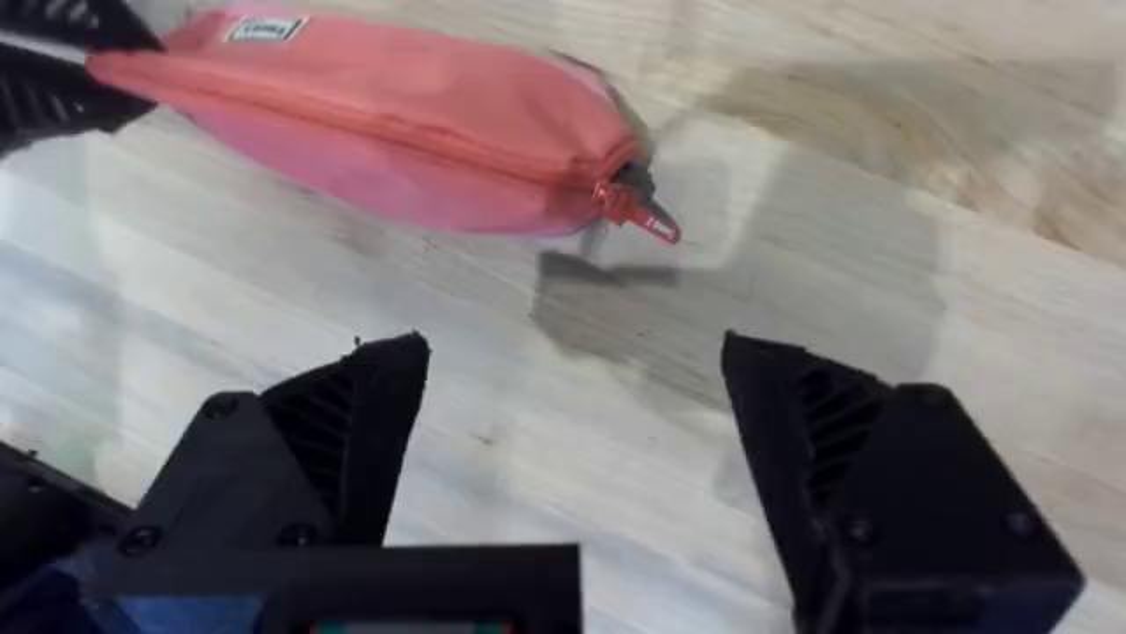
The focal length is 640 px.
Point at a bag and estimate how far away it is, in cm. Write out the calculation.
Pixel: (380, 115)
Edges: (89, 66), (625, 165)
Apparent size = √((625 - 89)² + (165 - 66)²) = 545 px
Physical size ≈ 21.9 cm
Distance from the camera = focal length · physical size / apparent size = 640 · 21.9 / 545 = 25.7 cm
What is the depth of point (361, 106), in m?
0.246
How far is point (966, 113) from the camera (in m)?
0.278
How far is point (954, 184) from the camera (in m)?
0.285
